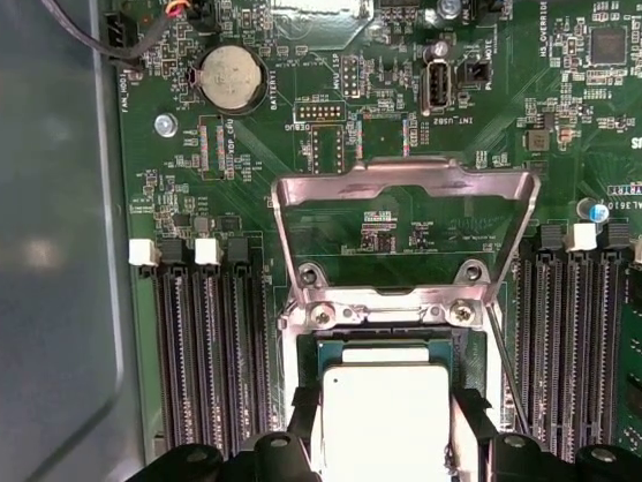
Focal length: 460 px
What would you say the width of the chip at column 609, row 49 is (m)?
around 0.012 m
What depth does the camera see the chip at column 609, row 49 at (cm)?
around 14.8 cm
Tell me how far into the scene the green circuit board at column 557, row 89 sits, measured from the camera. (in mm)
around 150 mm
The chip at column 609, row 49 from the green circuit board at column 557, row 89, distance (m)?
around 0.021 m
